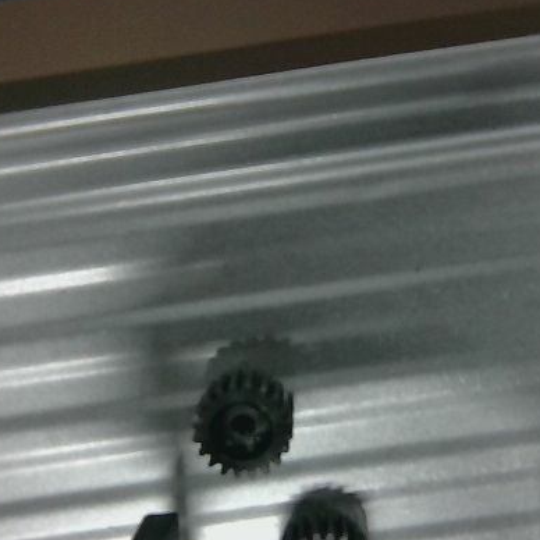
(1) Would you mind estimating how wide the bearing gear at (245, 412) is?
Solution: Approximately 2.0cm
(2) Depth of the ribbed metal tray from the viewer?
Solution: Approximately 14.2cm
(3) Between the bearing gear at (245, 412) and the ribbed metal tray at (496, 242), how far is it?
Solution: Approximately 6.6cm
